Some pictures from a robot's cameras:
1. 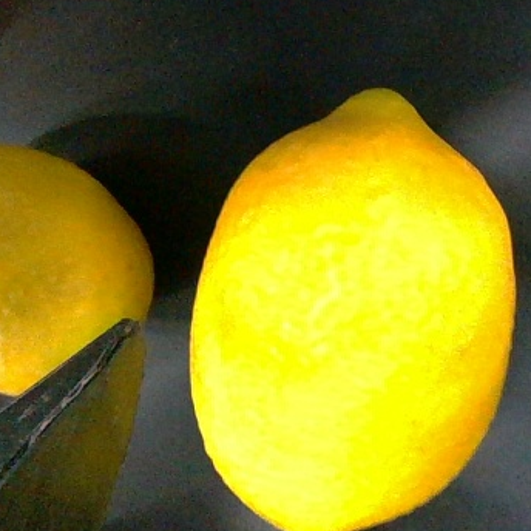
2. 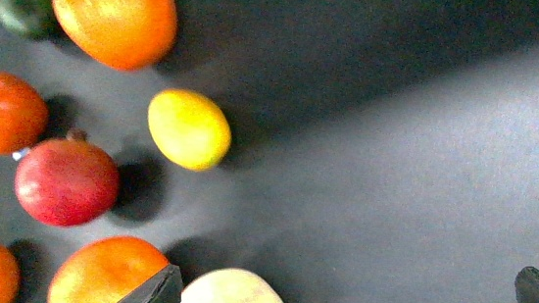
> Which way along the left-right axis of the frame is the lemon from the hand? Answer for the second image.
left
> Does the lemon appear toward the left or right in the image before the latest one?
right
